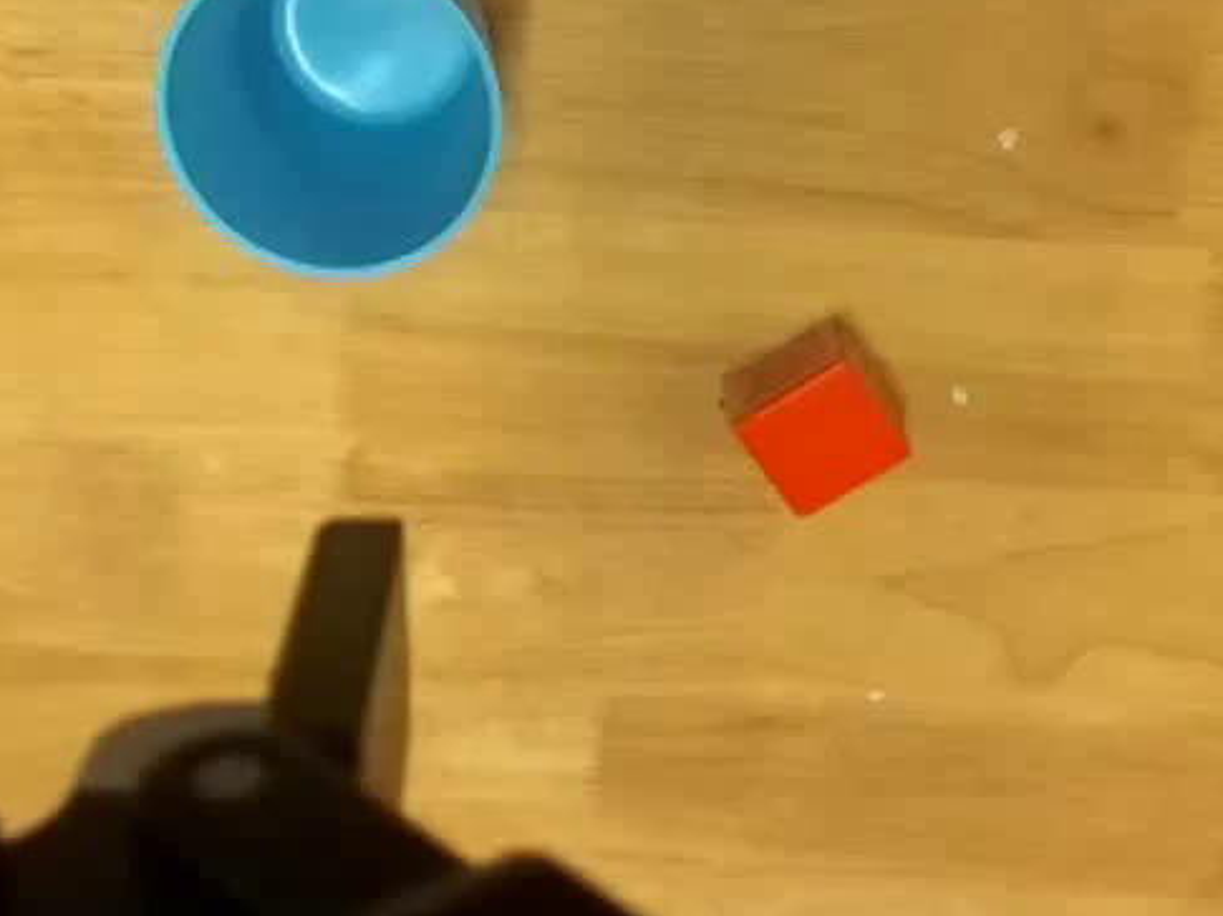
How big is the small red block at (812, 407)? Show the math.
Actual span ≈ 4.7 cm
Edges: (776, 346), (861, 489)
Apparent span = √((861 - 776)² + (489 - 346)²) = 166 px
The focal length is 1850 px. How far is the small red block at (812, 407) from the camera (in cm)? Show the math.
Depth = focal length × actual span / apparent span = 1850 × 4.7 / 166 = 52.4 cm
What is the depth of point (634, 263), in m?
0.522
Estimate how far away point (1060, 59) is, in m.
0.488
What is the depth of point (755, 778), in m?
0.600
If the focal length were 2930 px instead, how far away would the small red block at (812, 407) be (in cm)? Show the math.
Depth = focal length × actual span / apparent span = 2930 × 4.7 / 166 = 83.0 cm
